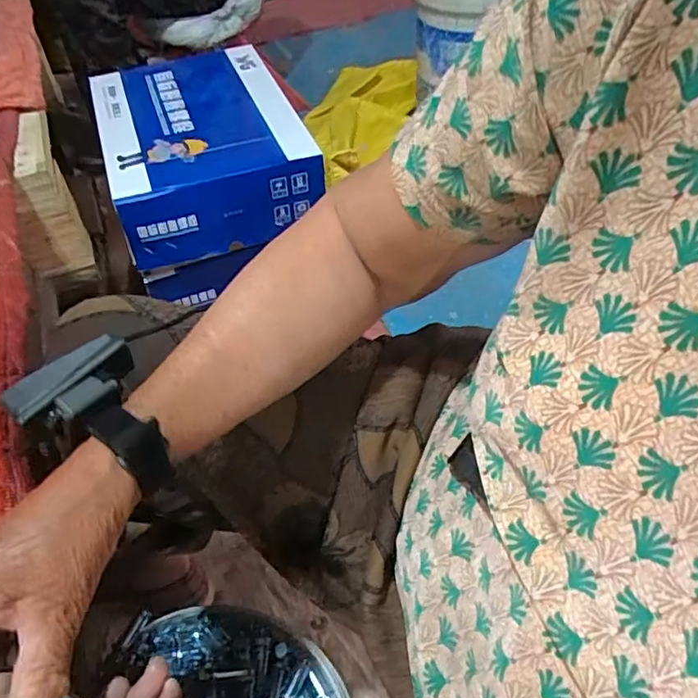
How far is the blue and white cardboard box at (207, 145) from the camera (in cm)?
92.1
